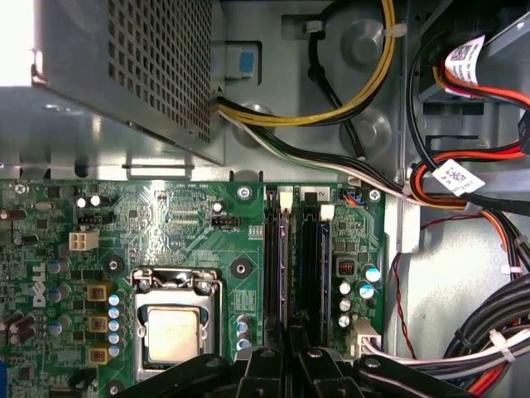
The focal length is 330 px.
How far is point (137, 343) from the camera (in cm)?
18.6
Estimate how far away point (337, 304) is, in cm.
17.7
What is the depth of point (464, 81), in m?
0.125
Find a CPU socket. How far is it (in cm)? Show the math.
Position in the image: (177, 302)
Opposite edges: (135, 324), (222, 320)
Size in the image = sqrt((222 - 135)^2 + (324 - 320)^2) = 87 px
Physical size ≈ 4.9 cm
Distance from the camera = focal length * physical size / size in the image = 330 * 4.9 / 87 = 18.6 cm
